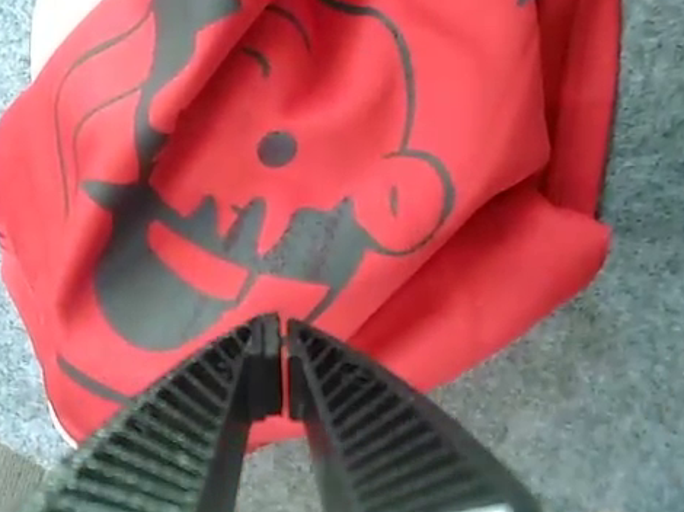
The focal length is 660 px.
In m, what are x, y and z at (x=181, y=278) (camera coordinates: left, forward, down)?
(0.042, 0.169, 0.006)

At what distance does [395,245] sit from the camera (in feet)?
0.54

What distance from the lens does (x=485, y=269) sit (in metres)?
0.18

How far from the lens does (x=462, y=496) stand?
0.273ft

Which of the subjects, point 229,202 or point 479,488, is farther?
point 229,202

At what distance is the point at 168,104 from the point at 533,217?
0.10 meters

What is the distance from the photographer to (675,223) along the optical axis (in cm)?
21.5

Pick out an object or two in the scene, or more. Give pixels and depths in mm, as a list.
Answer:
- red shirt (293,118): 162 mm

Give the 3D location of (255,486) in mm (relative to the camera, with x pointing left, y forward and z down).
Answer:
(34, 259, 89)

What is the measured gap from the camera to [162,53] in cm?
15.2

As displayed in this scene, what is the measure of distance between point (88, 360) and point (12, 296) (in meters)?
0.09

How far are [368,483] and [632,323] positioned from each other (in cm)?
16.3

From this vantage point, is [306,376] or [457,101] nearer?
[306,376]

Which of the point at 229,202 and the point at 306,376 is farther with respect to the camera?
the point at 229,202

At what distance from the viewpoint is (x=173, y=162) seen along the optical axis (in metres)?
0.17

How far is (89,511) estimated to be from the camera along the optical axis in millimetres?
79

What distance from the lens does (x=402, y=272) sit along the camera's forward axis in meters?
0.17

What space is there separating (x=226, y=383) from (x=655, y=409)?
16.7 cm
